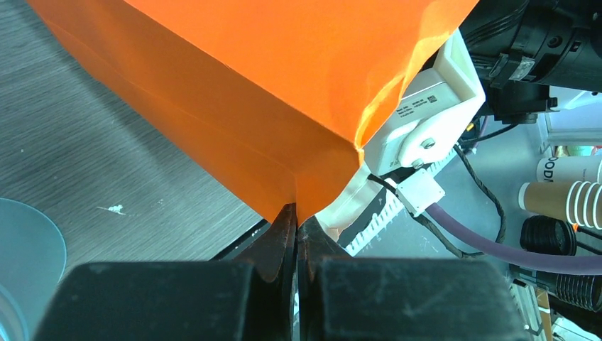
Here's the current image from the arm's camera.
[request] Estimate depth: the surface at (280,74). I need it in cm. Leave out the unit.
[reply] 9.3
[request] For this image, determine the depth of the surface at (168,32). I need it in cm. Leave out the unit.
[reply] 10.9
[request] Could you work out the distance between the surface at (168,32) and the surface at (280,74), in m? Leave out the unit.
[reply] 0.048
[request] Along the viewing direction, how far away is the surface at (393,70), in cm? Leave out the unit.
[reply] 8.7
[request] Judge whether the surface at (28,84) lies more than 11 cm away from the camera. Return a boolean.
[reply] True
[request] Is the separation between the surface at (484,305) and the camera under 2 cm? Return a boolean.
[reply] False
